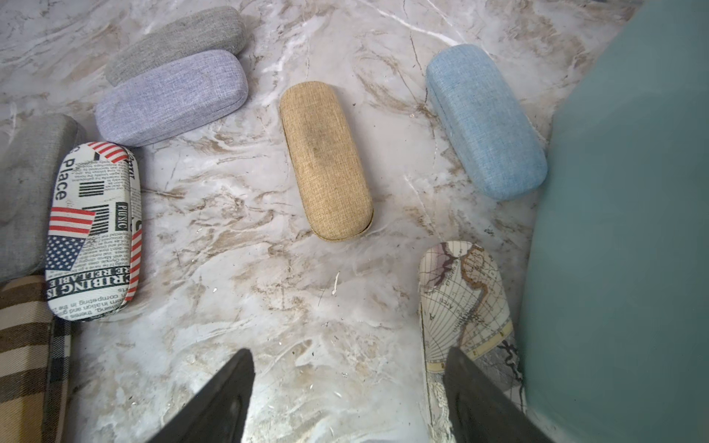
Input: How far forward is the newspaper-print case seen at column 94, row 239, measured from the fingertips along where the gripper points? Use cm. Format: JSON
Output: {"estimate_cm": 12.4}
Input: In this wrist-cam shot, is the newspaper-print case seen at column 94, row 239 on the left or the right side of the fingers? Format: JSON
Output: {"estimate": "left"}
